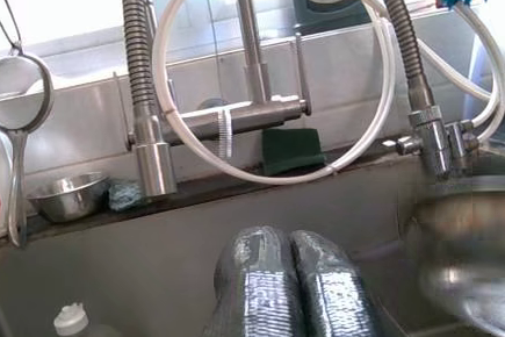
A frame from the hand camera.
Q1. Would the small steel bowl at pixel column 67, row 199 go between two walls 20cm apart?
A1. yes

